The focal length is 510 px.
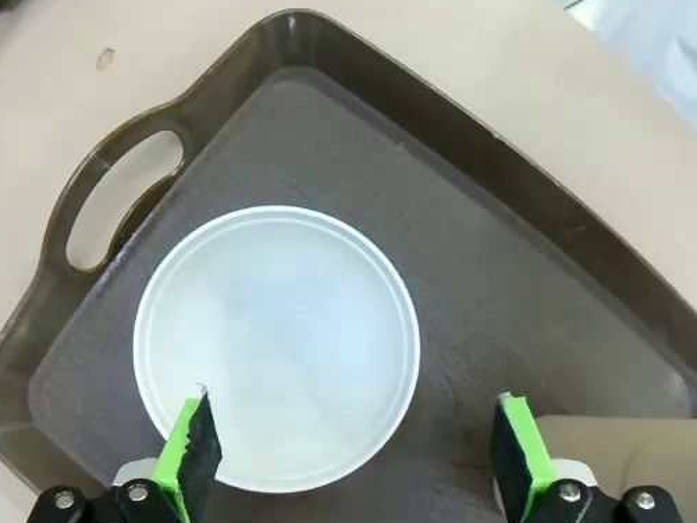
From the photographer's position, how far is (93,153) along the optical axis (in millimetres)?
214

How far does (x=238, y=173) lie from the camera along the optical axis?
255mm

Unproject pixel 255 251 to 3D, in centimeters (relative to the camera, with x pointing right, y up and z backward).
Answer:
(-3.9, 0.4, -21.1)

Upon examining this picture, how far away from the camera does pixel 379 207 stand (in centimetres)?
26.2

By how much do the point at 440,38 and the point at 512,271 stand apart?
0.15m

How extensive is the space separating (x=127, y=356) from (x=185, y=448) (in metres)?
0.14

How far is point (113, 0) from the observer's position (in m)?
0.26

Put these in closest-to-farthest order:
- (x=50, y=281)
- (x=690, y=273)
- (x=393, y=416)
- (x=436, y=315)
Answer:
(x=393, y=416) → (x=50, y=281) → (x=436, y=315) → (x=690, y=273)

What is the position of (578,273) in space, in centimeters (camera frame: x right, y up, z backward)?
(13.3, -0.7, -27.2)

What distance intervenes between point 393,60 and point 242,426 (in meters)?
0.19

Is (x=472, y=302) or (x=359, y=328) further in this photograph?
(x=472, y=302)

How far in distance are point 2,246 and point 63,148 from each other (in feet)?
0.21

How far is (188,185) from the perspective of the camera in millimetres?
250

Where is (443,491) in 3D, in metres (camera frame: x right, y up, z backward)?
(0.049, -0.120, -0.241)

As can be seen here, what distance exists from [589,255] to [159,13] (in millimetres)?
292

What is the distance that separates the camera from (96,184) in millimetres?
218

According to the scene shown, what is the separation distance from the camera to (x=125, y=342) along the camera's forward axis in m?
0.23

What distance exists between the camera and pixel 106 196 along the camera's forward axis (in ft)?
0.74

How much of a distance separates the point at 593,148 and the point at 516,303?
0.12 metres

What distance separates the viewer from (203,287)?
8.10 inches

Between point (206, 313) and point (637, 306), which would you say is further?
point (637, 306)

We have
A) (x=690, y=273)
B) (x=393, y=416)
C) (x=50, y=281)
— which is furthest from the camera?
(x=690, y=273)

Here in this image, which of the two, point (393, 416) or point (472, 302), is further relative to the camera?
point (472, 302)
